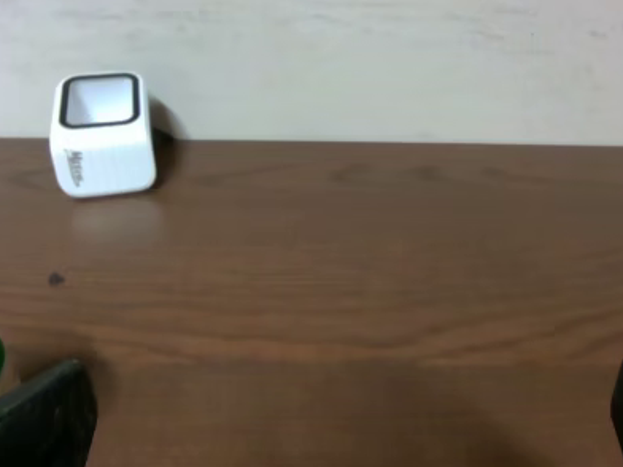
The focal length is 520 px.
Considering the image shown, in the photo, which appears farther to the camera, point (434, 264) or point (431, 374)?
point (434, 264)

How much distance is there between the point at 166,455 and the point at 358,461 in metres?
0.098

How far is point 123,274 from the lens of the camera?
399 mm

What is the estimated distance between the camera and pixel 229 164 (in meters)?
0.562

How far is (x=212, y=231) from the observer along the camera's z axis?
0.449 meters

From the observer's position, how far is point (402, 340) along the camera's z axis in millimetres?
331

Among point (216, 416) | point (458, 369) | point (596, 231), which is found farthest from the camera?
point (596, 231)

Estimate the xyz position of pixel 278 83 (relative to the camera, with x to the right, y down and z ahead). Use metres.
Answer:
(-0.036, -0.169, 0.579)

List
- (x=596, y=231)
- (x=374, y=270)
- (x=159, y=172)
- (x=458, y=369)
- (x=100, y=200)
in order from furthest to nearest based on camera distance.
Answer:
(x=159, y=172)
(x=100, y=200)
(x=596, y=231)
(x=374, y=270)
(x=458, y=369)

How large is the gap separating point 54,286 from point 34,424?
0.342 m

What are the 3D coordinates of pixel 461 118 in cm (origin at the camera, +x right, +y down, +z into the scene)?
(17.5, -13.4, 58.6)

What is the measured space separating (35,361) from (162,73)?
362mm

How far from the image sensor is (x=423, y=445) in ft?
0.878

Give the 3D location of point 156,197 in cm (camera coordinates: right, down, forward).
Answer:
(-14.6, -3.4, 50.1)

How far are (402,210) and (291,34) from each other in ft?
0.764

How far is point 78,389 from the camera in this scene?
0.091m

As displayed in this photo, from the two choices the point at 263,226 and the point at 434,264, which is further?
the point at 263,226

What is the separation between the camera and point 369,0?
1.724 feet

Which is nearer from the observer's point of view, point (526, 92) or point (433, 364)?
point (433, 364)

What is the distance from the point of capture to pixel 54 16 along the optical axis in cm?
55.7

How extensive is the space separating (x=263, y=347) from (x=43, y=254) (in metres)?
0.212

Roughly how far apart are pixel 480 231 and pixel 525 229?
4.0 cm

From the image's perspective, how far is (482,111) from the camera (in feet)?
1.906
